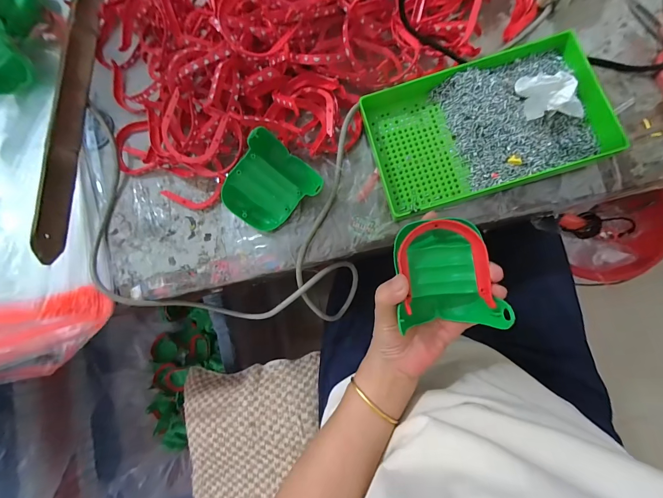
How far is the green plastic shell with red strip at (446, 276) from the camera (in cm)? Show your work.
Endpoints: (397, 313), (514, 313)
Real size: about 10.7 cm
Size in the image = 514 - 397 = 117 px
Focal length: about 300 px
Depth = focal length * real size / size in the image = 300 * 10.7 / 117 = 27.4 cm
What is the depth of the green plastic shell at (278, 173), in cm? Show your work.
Endpoints: (250, 133), (319, 193)
Real size: about 10.4 cm
Size in the image = sqrt((319 - 250)^2 + (193 - 133)^2) = 91 px
Depth = focal length * real size / size in the image = 300 * 10.4 / 91 = 34.3 cm
